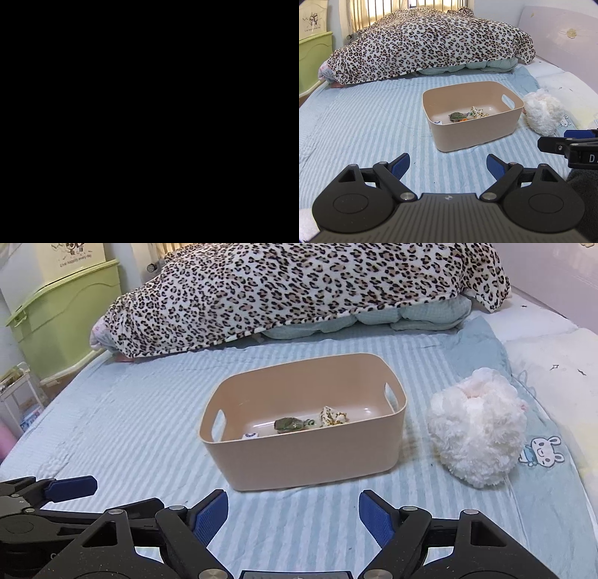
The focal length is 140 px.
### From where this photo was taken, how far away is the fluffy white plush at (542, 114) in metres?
0.402 m

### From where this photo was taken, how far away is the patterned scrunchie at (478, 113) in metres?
0.505 m

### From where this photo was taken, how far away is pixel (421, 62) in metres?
0.752 m

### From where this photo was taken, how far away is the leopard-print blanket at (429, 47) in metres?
0.700 m

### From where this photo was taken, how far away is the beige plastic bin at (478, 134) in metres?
0.378 m

